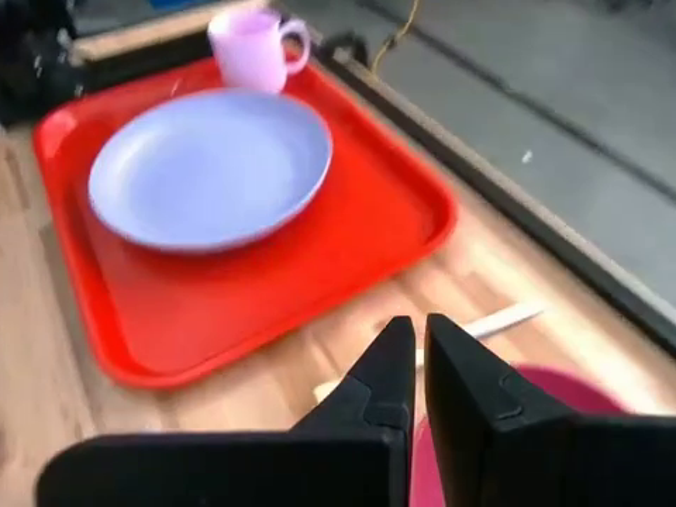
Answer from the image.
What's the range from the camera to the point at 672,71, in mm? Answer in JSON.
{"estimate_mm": 2375}

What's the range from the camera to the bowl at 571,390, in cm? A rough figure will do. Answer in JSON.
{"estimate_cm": 28}

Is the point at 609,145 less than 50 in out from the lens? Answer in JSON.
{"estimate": false}

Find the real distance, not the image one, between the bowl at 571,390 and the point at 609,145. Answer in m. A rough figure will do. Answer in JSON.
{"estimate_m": 2.13}

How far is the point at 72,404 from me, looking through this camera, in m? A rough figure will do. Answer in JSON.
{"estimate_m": 0.37}

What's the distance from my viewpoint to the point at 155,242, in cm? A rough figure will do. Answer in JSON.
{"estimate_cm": 43}

